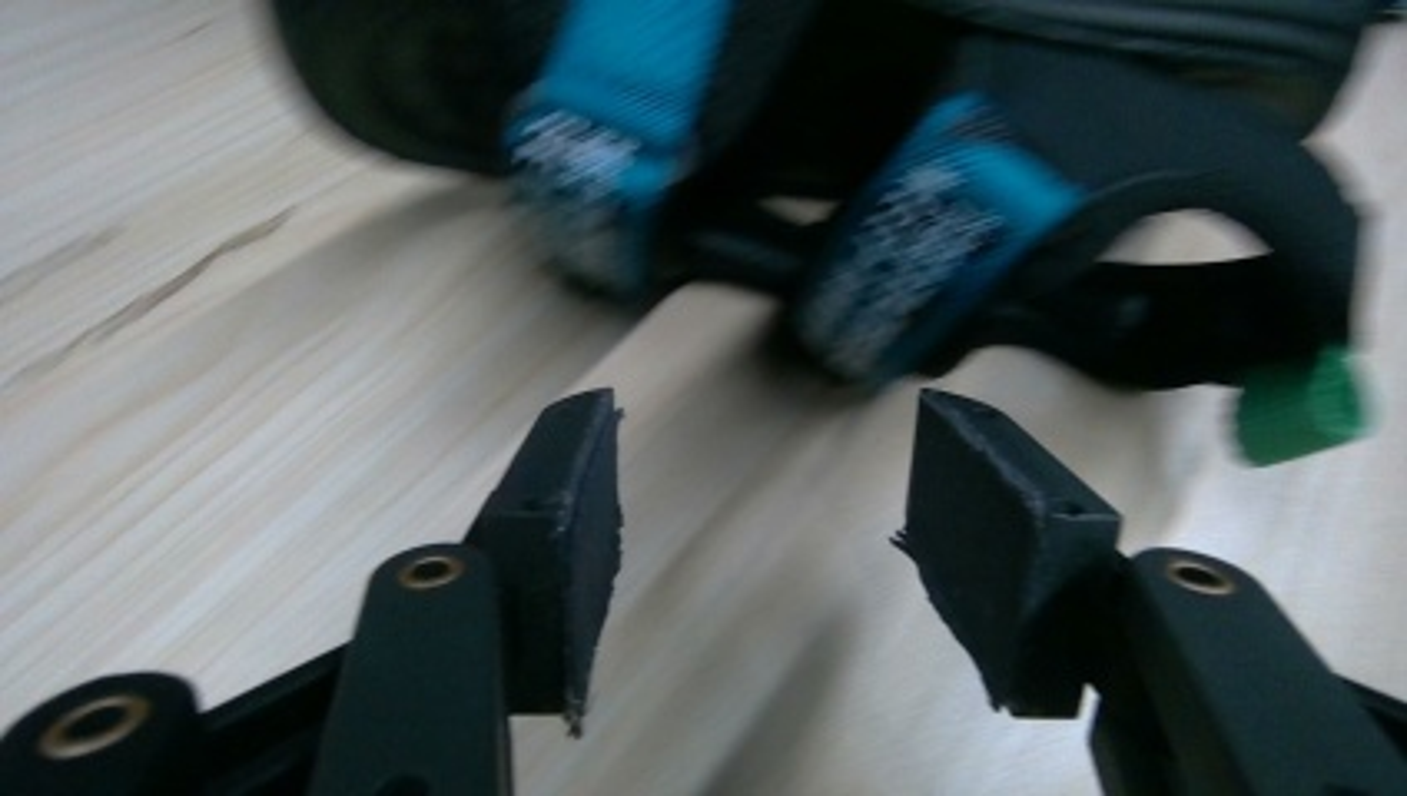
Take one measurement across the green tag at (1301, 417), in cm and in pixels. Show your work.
Physical size ≈ 1.6 cm
Opposite edges: (1286, 367), (1313, 452)
Size in pixels = √((1313 - 1286)² + (452 - 367)²) = 89 px
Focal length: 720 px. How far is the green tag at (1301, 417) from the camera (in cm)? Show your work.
Distance = focal length × physical size / size in pixels = 720 × 1.6 / 89 = 12.9 cm
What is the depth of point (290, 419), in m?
0.142
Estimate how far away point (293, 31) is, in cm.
12.6
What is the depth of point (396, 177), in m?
0.178
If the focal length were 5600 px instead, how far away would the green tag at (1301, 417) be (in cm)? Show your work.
Distance = focal length × physical size / size in pixels = 5600 × 1.6 / 89 = 100.7 cm
